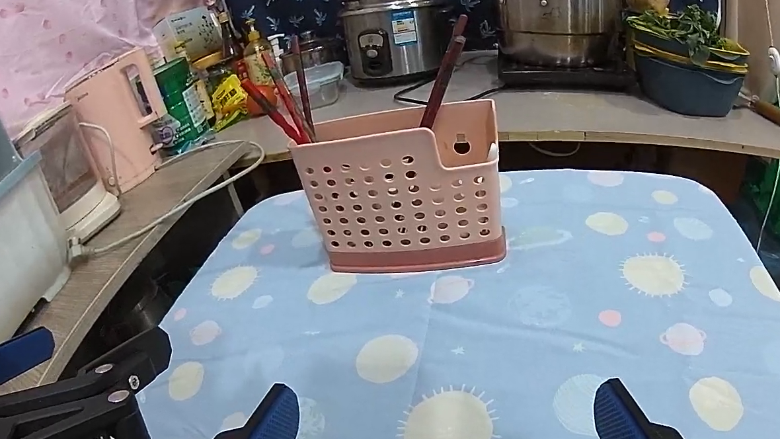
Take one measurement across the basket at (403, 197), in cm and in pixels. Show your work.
Physical span ~ 15.8 cm
Edge pixels: (390, 111), (410, 271)
Apparent span = sqrt((410 - 390)**2 + (271 - 111)**2) = 161 px
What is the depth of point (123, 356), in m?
0.111
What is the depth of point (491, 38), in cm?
102.0
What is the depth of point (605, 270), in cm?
36.7
